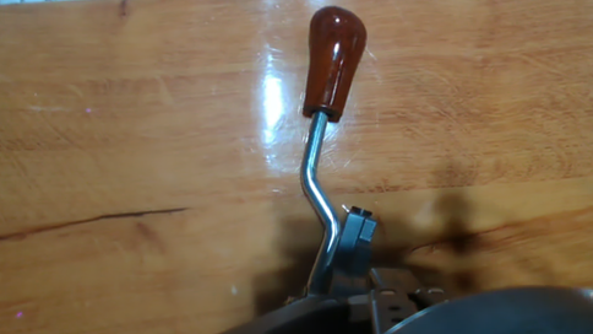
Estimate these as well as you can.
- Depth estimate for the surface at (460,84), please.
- About 43.2 centimetres.
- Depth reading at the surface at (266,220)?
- Depth: 43.1 centimetres.
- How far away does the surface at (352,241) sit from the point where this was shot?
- Approximately 40.6 centimetres.
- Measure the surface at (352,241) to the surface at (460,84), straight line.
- Roughly 14.9 centimetres.
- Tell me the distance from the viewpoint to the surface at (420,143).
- Close to 43.2 centimetres.
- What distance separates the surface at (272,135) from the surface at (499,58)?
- It's about 18.7 centimetres.
